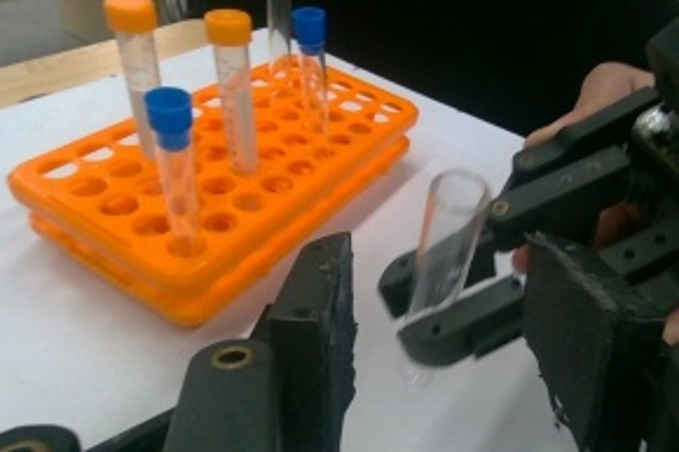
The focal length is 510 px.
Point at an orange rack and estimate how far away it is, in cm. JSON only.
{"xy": [87, 188], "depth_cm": 26.3}
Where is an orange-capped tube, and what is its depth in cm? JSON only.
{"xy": [132, 15], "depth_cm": 22.6}
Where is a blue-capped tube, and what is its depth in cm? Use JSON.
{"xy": [167, 99], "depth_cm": 18.6}
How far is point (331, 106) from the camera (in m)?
0.360
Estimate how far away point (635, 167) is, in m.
0.170
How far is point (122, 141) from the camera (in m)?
0.295
